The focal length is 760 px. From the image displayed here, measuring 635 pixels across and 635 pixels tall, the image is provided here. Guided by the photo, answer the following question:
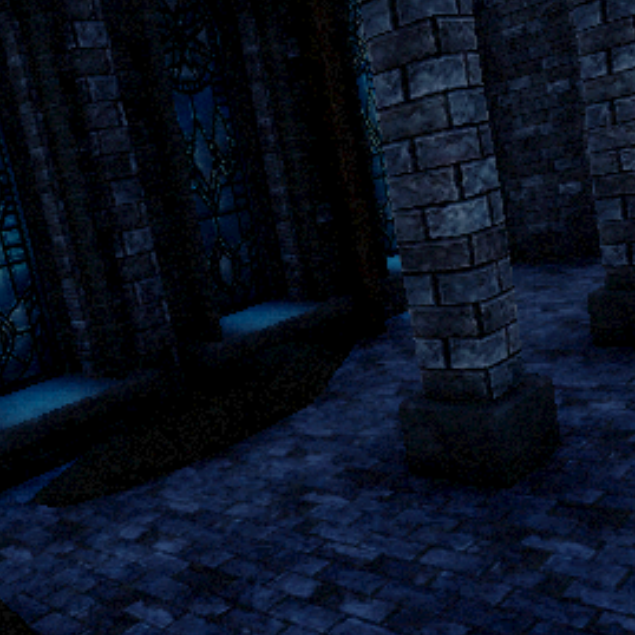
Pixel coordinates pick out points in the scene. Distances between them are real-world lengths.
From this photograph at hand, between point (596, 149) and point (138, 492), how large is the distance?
4877mm

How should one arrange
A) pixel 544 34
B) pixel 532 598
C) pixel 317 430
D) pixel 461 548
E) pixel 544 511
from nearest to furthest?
pixel 532 598
pixel 461 548
pixel 544 511
pixel 317 430
pixel 544 34

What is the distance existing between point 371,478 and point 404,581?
1376 mm

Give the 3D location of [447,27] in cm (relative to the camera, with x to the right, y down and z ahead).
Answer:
(69, -162, 446)

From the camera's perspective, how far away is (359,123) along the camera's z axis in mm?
9589

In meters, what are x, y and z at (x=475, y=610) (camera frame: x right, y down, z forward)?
(0.69, 1.34, 3.56)

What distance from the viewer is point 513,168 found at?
12737mm

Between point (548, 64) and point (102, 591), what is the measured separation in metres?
10.5

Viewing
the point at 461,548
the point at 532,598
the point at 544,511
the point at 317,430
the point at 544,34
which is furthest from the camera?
the point at 544,34

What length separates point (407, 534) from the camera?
4.35 metres

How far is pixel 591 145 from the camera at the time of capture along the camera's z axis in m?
7.10

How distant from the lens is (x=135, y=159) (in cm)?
727

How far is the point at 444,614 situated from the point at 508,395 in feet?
5.51

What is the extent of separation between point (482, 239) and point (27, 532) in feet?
12.1

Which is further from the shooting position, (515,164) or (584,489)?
(515,164)

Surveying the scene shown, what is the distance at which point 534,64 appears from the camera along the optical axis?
12.1m

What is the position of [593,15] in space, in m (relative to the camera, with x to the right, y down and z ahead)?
(2.22, -2.50, 6.82)

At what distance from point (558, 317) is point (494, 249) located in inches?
172

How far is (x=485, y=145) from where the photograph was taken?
4729mm

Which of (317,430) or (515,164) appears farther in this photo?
(515,164)

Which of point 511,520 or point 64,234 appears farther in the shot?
point 64,234

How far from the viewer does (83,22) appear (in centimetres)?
678

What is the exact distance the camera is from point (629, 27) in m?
6.70
